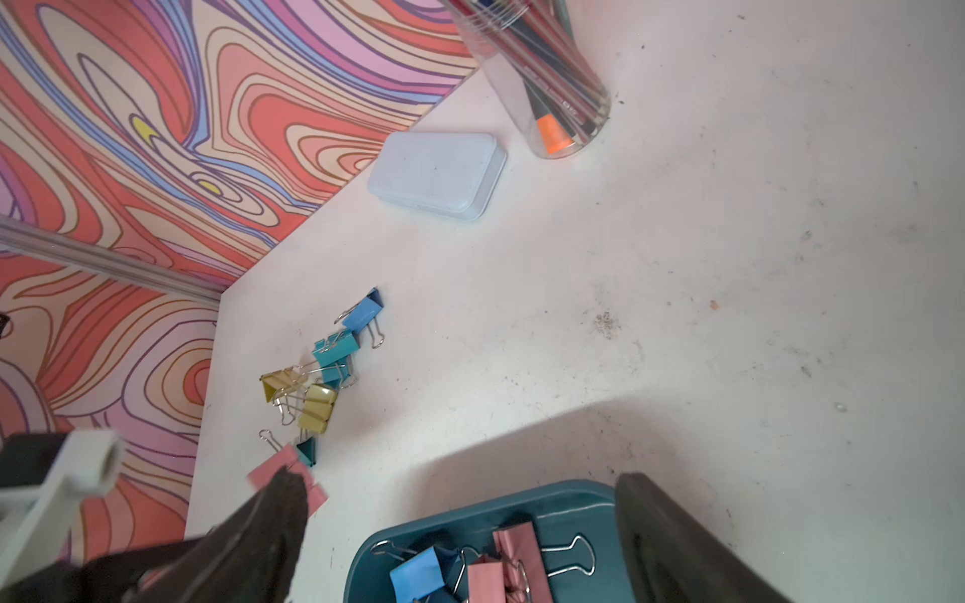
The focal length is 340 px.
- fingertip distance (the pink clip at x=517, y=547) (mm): 186
